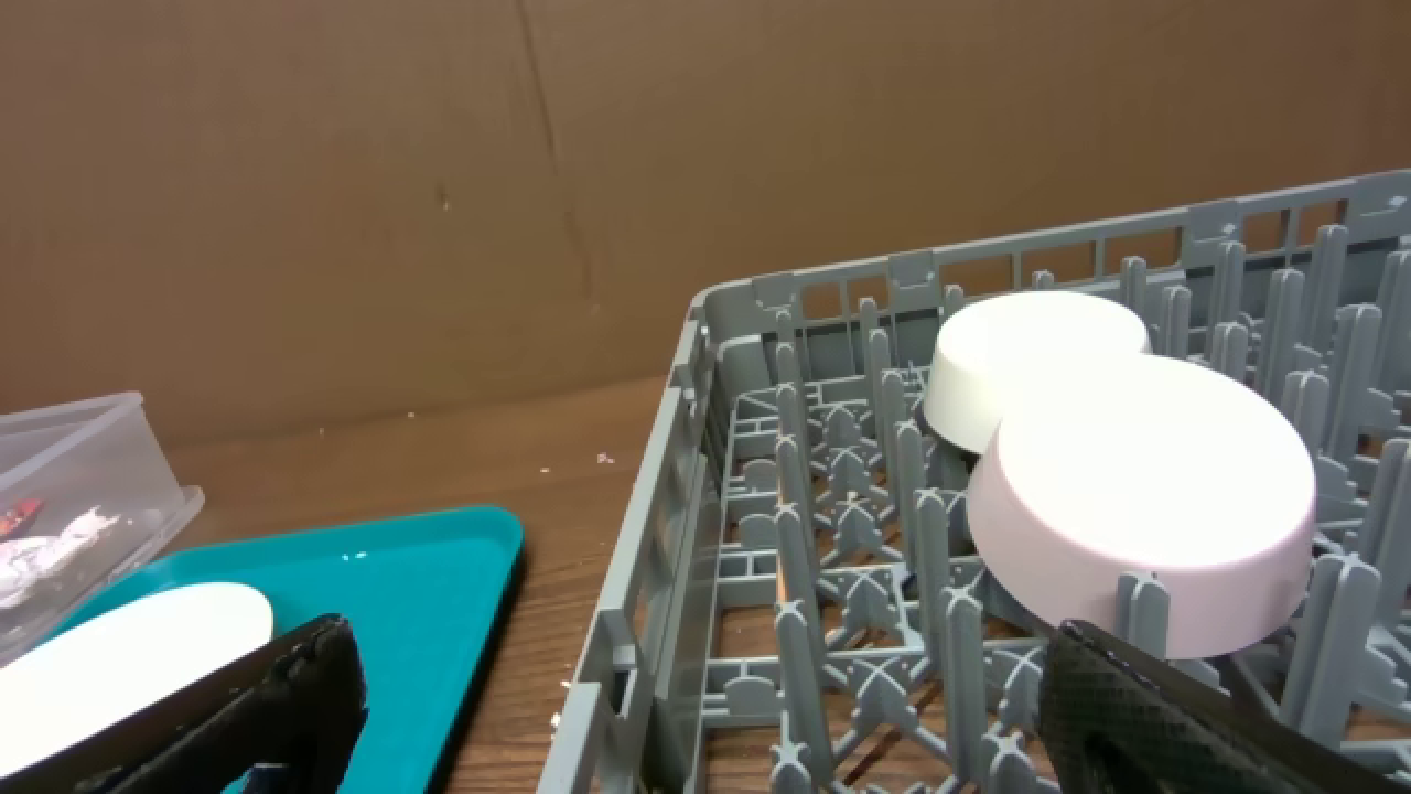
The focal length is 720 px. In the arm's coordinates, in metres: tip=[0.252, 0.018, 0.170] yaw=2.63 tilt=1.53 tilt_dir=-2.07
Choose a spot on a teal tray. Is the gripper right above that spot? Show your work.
Teal tray: at (413, 574)
Where the gripper would land: below the image
Offset right in the image: about -0.222 m
Offset up in the image: about 0.273 m
Image right, in the arm's axes = (cos(yaw), sin(yaw)) = (cos(2.63), sin(2.63)) = (-0.872, 0.490)
Image up, in the arm's axes = (-sin(yaw), cos(yaw)) = (-0.490, -0.872)
Move = offset right * image right + offset up * image up = -0.222 * (-0.872, 0.490) + 0.273 * (-0.490, -0.872) = (0.060, -0.347) m
New position = tip + move = (0.252, 0.018) + (0.060, -0.347) = (0.312, -0.329) m
Distance to move = sqrt(0.060^2 + (-0.347)^2) = 0.352 m
Lined up (within 0.02 m)? 0.352 >= 0.02, so no
